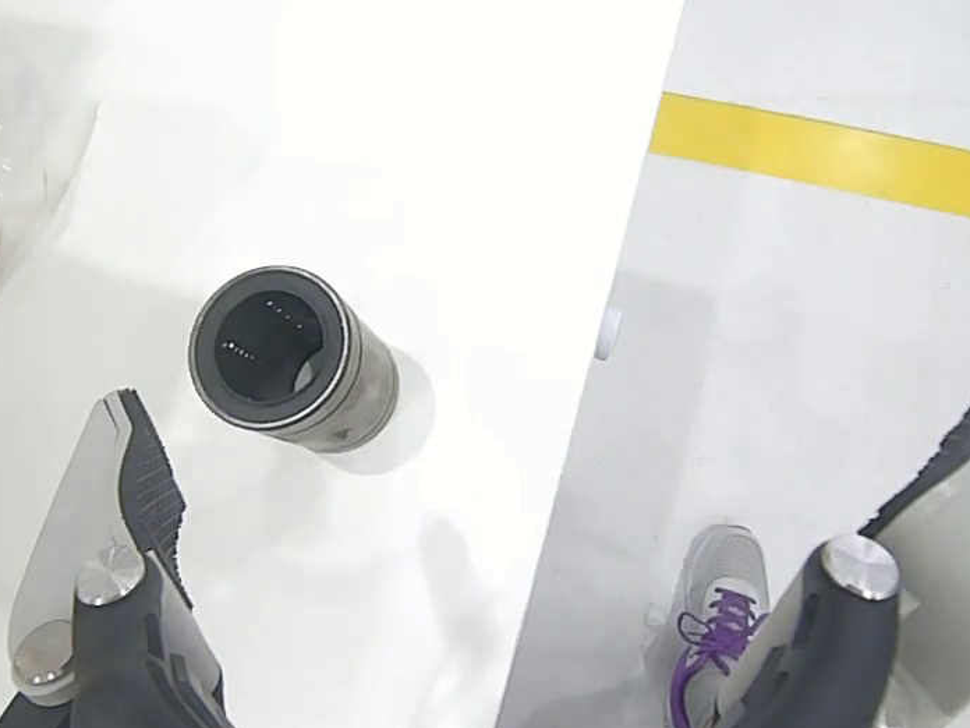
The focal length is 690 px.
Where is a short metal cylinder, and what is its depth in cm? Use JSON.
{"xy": [287, 360], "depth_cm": 25.2}
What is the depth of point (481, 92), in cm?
30.5
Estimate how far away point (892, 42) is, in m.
0.982
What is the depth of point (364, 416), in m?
0.241
